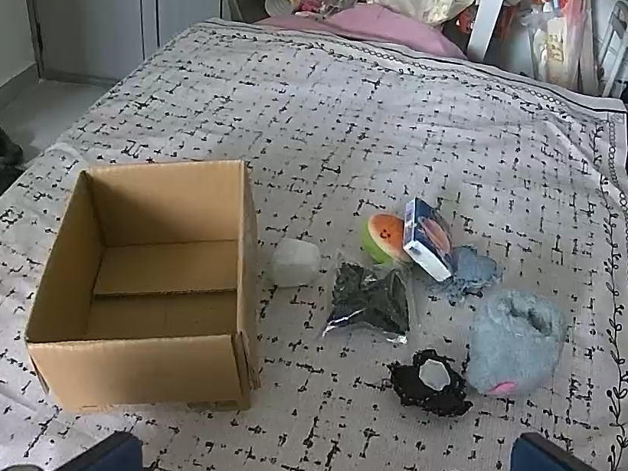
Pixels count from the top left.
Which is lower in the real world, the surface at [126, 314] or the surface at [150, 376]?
The surface at [126, 314] is lower.

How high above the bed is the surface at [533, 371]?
It's 1.9 inches up.

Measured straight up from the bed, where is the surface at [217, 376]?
Its height is 2.0 inches.

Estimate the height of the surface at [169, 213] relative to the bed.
It's 1.4 inches up.

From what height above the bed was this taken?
The camera is at 14.7 inches.

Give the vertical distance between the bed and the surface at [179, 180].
It's 2.8 inches up.

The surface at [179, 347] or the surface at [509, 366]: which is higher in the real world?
The surface at [179, 347] is higher.

